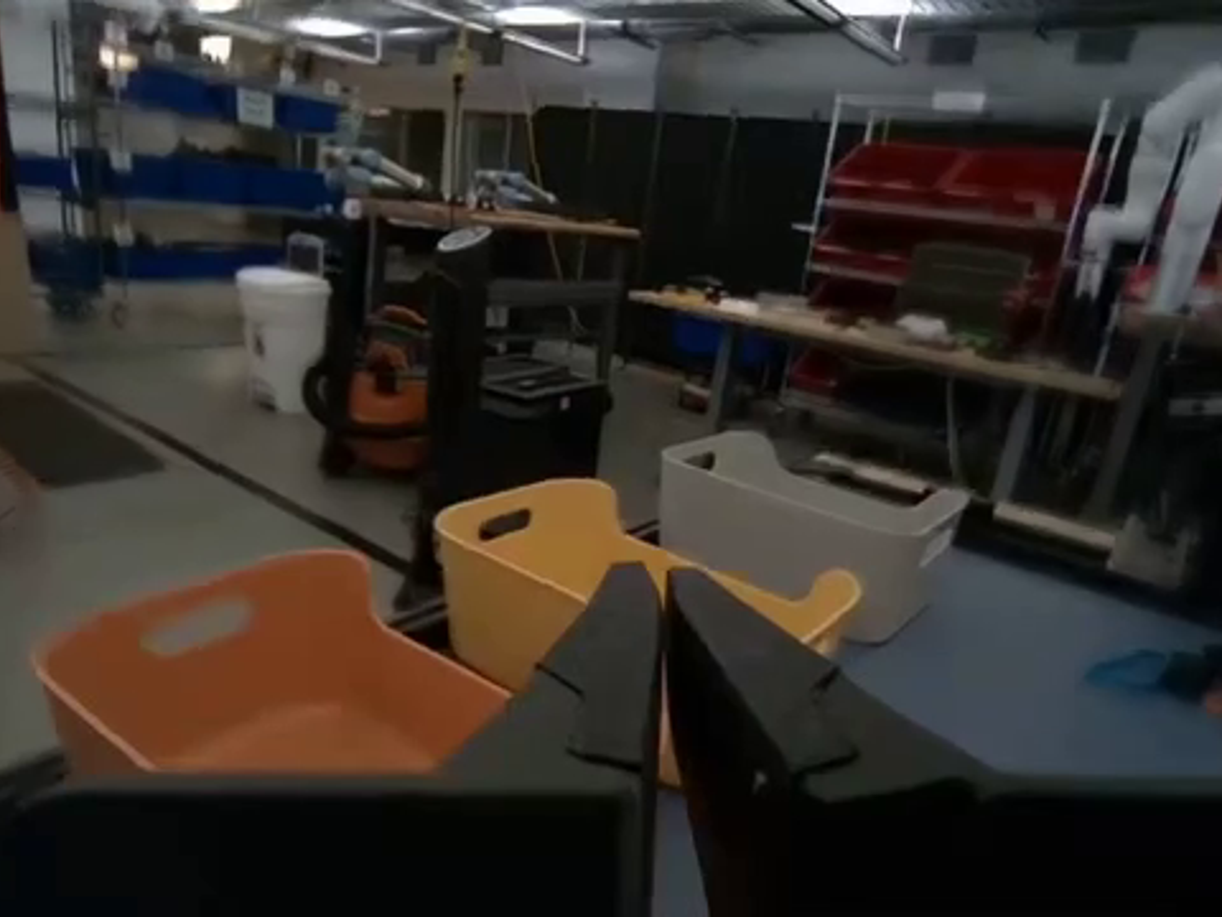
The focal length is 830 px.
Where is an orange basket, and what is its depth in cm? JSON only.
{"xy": [238, 676], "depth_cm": 36.6}
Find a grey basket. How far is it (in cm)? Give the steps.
Location: (775, 526)
Endpoints: (659, 495), (928, 572)
Span in the image = sqrt((928 - 659)^2 + (572 - 495)^2) = 280 px
Real span: about 18.5 cm
Depth = focal length * real span / span in the image = 830 * 18.5 / 280 = 54.8 cm
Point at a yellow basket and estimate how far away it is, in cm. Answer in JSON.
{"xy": [530, 538], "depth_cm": 51.1}
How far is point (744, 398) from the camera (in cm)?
383.3
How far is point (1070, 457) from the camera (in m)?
3.06
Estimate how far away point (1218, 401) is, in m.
0.49
